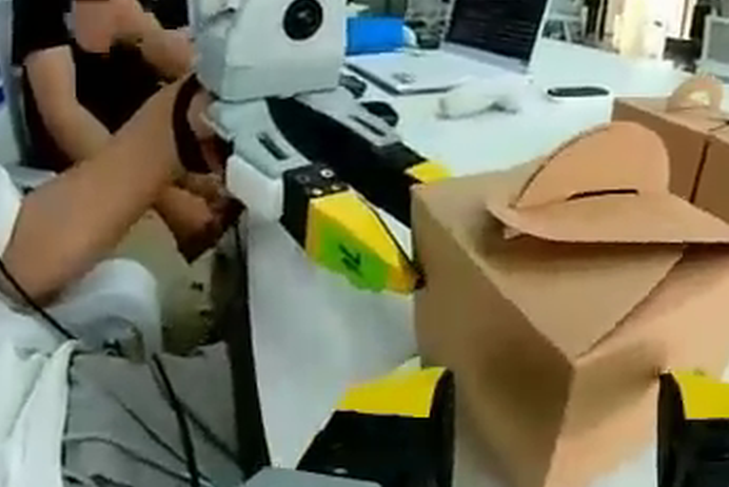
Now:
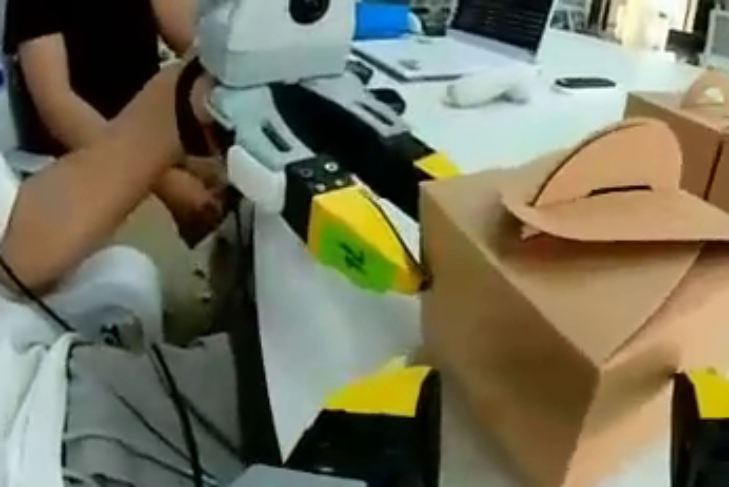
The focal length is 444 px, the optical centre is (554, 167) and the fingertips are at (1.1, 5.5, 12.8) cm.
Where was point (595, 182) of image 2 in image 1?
[577, 185]
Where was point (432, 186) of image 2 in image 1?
[422, 189]
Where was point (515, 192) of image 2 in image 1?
[498, 195]
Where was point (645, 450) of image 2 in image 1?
[643, 450]
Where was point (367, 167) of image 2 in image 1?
[361, 176]
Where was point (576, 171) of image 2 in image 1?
[557, 173]
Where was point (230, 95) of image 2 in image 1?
[228, 109]
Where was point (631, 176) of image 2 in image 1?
[615, 179]
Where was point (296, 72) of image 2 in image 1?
[291, 87]
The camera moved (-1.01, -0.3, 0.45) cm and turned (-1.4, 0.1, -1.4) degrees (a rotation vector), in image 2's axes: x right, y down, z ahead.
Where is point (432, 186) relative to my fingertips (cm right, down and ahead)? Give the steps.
Match in image 1: (422, 189)
Lens distortion: too large to triangulate
Depth: about 14.6 cm
Right of the camera = (x - centre x) * depth / focal length = (432 - 554) * 14.6 / 444 = -4.0 cm
Down from the camera = (y - centre y) * depth / focal length = (186 - 167) * 14.6 / 444 = 0.6 cm
From the fingertips = (right, down, depth) - fingertips = (-4.0, 0.6, 14.6) - (1.1, 5.5, 12.8) = (-5.1, -4.9, 1.8) cm
Would closing now pinch that exact spot? no
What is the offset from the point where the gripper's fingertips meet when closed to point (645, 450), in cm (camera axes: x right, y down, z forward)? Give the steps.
Match in image 1: (643, 450)
Lens distortion: too large to triangulate
Depth: about 14.3 cm
Right of the camera: about 3.5 cm
Down from the camera: about 10.9 cm
From the fingertips = (right, down, depth) - fingertips = (3.5, 10.9, 14.3) - (1.1, 5.5, 12.8) = (2.4, 5.4, 1.5) cm
Would closing now pinch that exact spot? no
